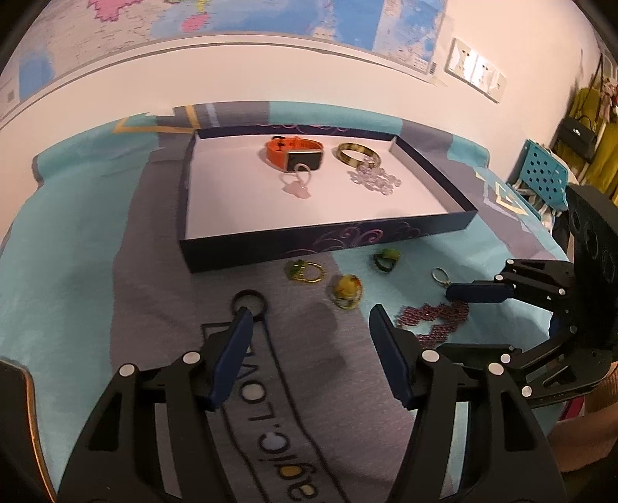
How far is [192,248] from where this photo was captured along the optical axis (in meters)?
0.13

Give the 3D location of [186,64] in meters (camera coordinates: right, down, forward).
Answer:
(-0.173, -0.258, 0.221)

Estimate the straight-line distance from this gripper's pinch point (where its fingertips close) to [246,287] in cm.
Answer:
4.8

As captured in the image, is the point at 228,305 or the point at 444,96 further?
the point at 444,96

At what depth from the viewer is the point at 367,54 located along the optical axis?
28.5cm

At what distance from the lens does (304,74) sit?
29.2cm

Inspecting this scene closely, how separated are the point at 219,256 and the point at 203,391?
9.7 cm

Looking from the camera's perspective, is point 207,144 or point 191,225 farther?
point 207,144

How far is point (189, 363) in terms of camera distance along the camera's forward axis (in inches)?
2.82

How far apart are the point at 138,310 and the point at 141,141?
0.908ft

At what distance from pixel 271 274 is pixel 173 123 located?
0.28 metres

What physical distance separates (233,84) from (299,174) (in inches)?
7.48

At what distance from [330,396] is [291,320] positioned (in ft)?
0.17

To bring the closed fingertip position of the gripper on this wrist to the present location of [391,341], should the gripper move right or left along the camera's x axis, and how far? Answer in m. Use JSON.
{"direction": "right", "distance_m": 0.033}

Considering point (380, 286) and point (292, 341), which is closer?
point (292, 341)

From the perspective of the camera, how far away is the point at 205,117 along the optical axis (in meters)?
0.28

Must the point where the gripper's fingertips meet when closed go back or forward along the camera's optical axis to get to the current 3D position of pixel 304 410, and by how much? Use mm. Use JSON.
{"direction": "back", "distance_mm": 24}

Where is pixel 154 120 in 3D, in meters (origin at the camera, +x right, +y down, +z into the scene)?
(-0.222, -0.183, 0.247)

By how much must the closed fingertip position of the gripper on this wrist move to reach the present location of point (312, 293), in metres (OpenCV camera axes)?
(0.001, -0.005, 0.027)

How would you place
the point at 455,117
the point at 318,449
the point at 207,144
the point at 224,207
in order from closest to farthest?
the point at 318,449, the point at 224,207, the point at 207,144, the point at 455,117

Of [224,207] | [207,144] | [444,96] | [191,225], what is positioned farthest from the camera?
[444,96]

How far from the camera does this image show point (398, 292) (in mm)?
171

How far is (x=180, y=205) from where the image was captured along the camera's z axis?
0.15m

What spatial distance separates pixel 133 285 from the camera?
130 millimetres

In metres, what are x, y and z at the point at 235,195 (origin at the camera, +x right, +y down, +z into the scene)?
(-0.069, -0.049, 0.205)

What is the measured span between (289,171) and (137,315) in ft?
0.65

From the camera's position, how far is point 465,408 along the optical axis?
0.362ft
